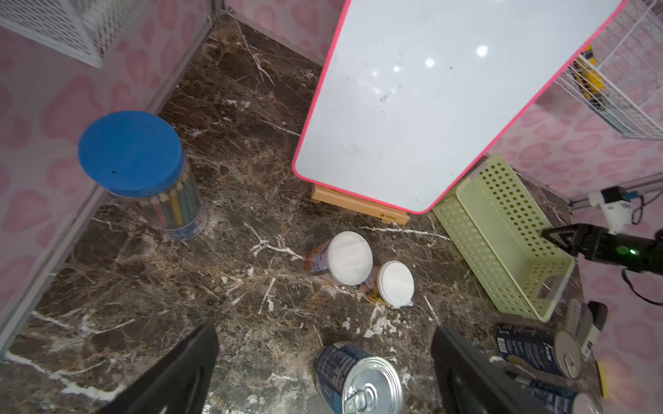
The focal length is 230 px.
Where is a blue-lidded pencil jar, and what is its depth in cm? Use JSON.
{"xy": [132, 157], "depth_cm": 18.2}
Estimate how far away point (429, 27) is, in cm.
25.3
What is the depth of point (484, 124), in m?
0.331
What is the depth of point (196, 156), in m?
0.400
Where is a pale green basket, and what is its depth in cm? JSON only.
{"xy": [493, 220], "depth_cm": 59.7}
